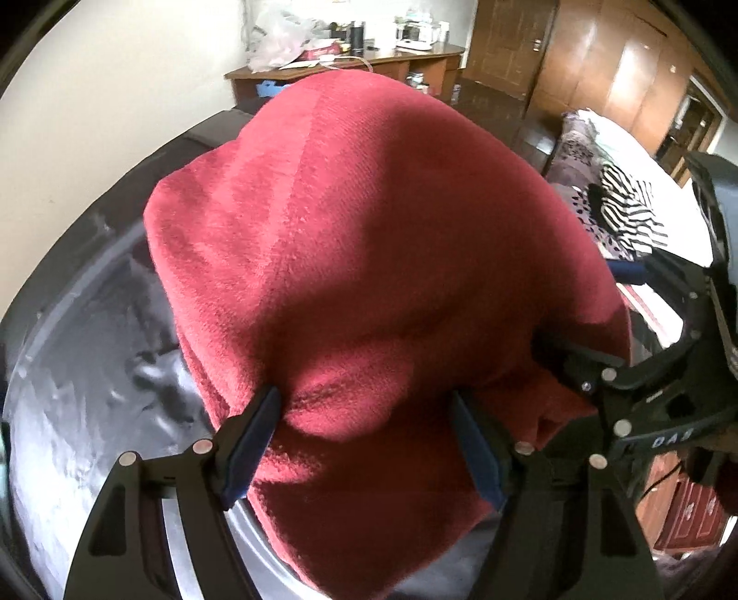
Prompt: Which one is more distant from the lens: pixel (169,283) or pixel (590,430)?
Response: Pixel (590,430)

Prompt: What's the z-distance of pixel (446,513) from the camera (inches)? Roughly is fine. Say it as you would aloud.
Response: Four inches

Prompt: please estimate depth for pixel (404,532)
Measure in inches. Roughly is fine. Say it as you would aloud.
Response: Three inches

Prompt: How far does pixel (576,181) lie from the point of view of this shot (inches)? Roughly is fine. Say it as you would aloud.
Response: Twenty-seven inches

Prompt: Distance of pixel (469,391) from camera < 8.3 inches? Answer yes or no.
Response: Yes

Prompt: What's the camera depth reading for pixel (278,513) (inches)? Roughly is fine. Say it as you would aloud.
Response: Four inches

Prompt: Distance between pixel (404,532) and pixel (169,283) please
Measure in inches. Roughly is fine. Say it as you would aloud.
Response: Six inches

